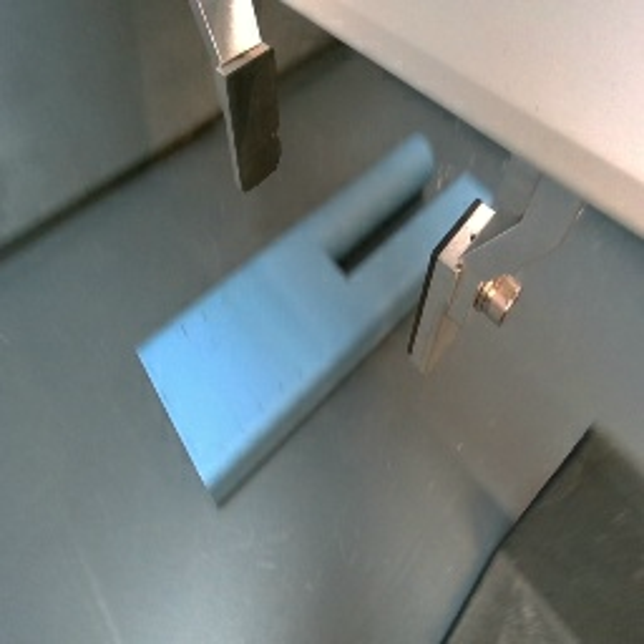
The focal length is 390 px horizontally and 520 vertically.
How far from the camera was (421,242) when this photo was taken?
16.4cm

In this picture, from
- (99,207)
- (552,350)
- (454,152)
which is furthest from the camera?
(454,152)

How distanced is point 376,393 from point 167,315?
93 millimetres

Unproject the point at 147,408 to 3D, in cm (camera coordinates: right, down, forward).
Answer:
(-6.5, 2.5, 15.2)

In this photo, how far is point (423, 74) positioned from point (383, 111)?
17.6 cm

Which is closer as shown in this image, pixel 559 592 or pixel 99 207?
pixel 559 592

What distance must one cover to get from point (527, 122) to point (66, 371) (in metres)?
0.170

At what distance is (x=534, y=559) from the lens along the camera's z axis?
11.9 centimetres

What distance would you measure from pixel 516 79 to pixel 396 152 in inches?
5.30

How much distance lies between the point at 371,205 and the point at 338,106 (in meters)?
0.084

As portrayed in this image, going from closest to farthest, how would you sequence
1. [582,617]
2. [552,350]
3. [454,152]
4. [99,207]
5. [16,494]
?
[582,617] < [16,494] < [552,350] < [99,207] < [454,152]

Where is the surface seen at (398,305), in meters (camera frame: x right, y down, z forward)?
(0.033, -0.005, 0.156)

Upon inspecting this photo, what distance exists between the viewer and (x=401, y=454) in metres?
0.145

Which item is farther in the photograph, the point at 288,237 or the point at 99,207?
the point at 99,207

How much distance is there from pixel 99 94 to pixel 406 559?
0.677 feet

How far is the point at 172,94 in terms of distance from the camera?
0.680 feet

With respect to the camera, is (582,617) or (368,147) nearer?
(582,617)

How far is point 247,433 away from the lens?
5.02 inches

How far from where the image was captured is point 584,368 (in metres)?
0.162

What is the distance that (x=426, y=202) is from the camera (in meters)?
0.203

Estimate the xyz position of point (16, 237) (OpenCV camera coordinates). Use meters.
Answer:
(-0.138, -0.029, 0.180)

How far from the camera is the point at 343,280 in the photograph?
0.508 ft

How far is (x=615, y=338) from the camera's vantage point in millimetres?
168
